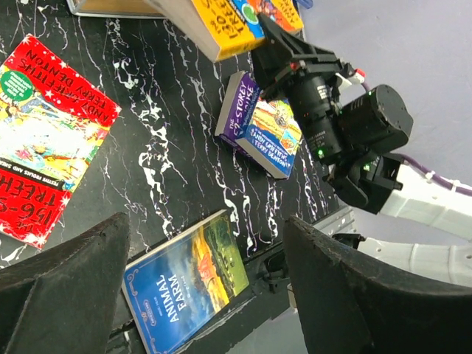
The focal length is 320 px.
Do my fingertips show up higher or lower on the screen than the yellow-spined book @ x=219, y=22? Lower.
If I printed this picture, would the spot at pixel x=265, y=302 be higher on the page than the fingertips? No.
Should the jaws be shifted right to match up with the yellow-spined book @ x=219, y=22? Yes.
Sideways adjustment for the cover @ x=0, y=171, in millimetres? 206mm to the left.
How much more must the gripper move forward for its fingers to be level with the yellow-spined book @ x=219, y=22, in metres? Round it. Approximately 0.29m.
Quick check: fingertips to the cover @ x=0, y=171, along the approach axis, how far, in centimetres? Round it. Approximately 12cm.
